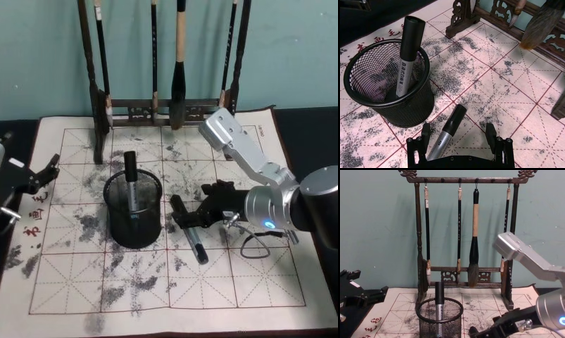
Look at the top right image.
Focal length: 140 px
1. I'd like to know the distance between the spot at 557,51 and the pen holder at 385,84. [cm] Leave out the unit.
27.8
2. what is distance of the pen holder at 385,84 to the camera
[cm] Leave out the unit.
23.7
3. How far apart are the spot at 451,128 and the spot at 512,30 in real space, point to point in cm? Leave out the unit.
19.3
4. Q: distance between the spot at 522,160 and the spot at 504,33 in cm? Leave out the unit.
26.0
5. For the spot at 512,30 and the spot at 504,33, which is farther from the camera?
spot at 504,33
